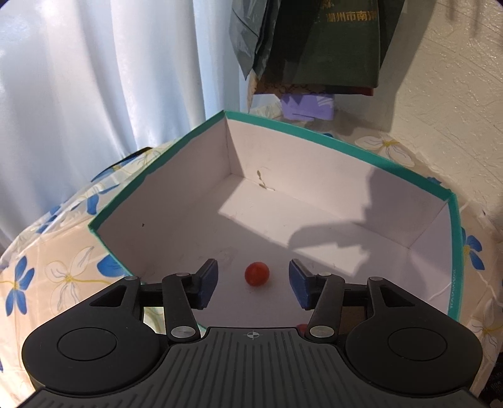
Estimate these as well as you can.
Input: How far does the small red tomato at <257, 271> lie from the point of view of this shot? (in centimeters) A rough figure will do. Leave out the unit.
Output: 23
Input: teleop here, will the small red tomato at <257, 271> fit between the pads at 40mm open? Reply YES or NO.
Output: YES
